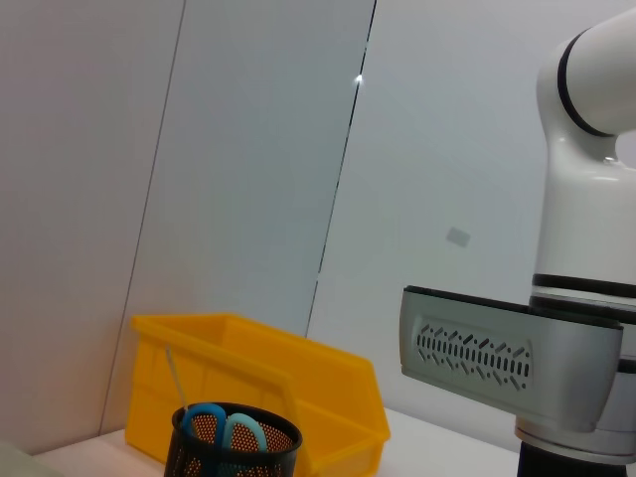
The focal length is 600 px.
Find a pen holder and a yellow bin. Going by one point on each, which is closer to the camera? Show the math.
Pen holder: at (193, 457), depth ≈ 35.5 cm
Yellow bin: at (233, 358), depth ≈ 50.3 cm
Compare the depths: 35.5 < 50.3
Closer: pen holder
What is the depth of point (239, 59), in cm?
67.0
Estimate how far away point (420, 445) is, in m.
0.755
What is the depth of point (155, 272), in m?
0.616
